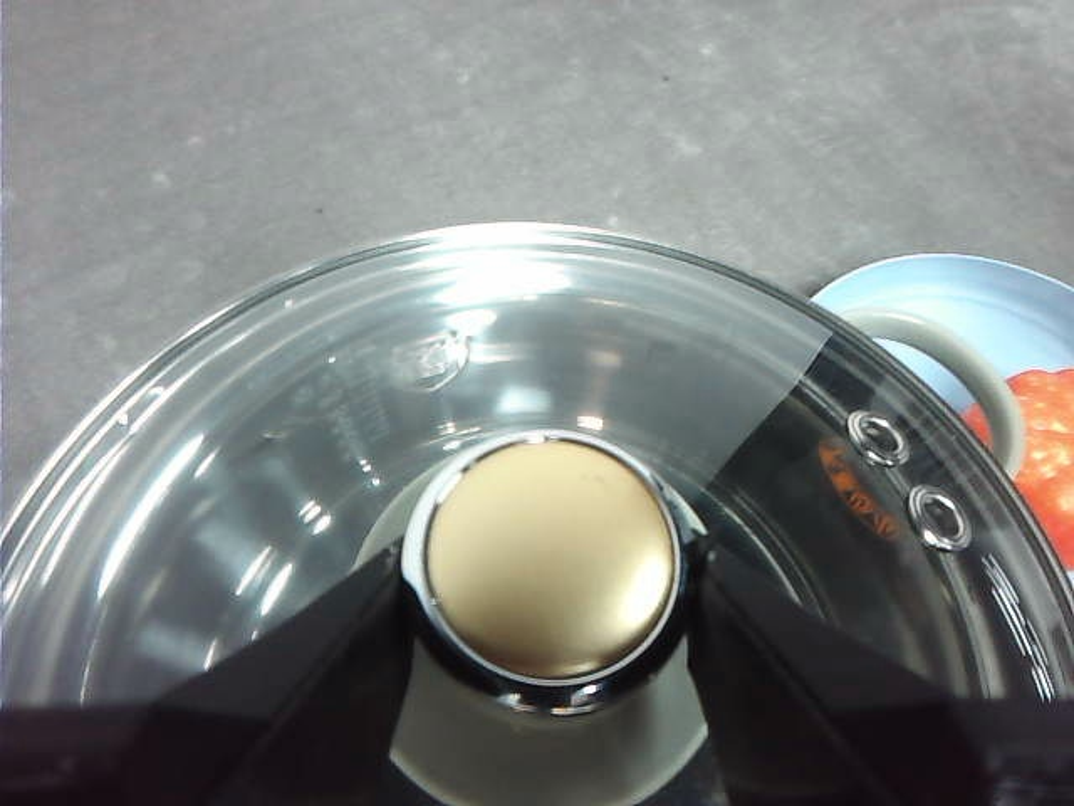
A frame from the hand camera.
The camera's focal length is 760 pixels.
How far away from the viewer does the lid at pixel column 240, row 474 sit (meters)? Digits only.
0.205
0.05 m of clearance, enough for the pale round knob? (yes/no)
yes
Estimate, in the real 3D scene, the distance from the pale round knob at pixel column 549, row 549 to the lid at pixel column 240, row 474. (Unit: meters) Digits only.
0.126
